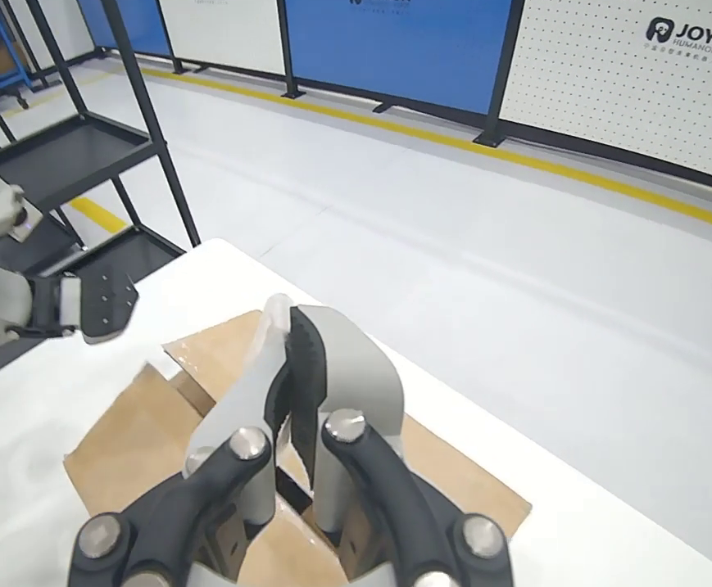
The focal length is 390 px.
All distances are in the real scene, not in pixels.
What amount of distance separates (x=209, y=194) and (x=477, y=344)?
53.87 inches

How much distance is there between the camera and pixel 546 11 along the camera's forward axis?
182.4cm

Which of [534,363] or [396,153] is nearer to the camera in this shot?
[534,363]

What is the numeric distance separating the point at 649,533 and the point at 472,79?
221.5 centimetres

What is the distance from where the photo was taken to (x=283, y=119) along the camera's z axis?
243.2 centimetres

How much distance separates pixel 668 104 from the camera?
5.831 ft

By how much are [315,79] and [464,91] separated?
3.228 feet

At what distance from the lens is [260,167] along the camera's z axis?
79.67 inches

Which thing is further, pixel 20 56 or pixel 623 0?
pixel 20 56

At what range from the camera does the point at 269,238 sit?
160.6cm

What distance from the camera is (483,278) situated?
148.6 centimetres

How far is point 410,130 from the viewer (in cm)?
232.9

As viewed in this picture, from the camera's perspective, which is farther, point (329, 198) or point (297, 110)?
point (297, 110)

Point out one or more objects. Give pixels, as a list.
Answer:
- clear strip [274,313]

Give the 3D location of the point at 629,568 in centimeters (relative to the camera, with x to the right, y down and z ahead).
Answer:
(27.1, 27.2, 39.2)

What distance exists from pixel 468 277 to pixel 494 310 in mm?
165

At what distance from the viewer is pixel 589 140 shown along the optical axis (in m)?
2.030

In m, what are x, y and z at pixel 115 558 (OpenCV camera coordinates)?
(-0.039, 0.043, 0.058)
